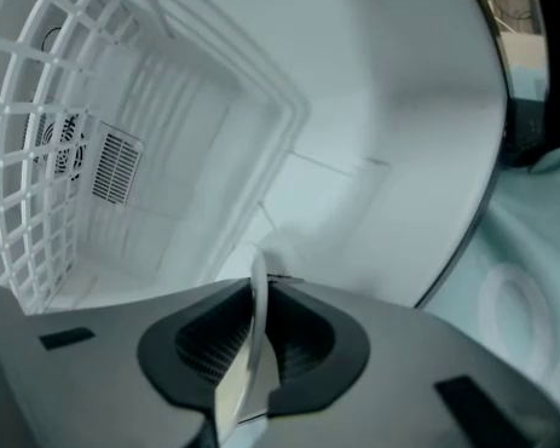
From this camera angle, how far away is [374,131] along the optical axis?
92 millimetres

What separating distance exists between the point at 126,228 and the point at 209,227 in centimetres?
11.9

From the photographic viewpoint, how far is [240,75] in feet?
0.45

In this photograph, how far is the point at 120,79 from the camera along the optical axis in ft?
0.37

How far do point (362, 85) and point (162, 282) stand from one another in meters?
0.34

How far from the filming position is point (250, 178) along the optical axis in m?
0.21

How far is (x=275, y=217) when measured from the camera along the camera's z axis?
16.0 centimetres

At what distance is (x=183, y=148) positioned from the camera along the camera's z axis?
0.580 feet

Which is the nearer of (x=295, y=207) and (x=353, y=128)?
(x=353, y=128)

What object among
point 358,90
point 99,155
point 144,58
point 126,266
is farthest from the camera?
point 126,266

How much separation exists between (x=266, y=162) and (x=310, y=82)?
10.4 cm

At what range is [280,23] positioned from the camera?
5.8cm

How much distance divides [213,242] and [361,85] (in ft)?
0.76

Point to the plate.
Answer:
(253,346)

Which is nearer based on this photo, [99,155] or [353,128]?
[353,128]

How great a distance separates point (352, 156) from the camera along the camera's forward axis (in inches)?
4.11

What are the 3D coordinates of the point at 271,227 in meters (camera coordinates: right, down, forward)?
(-0.007, 0.003, 0.159)

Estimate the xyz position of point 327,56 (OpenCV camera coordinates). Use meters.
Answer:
(0.028, -0.087, 0.072)
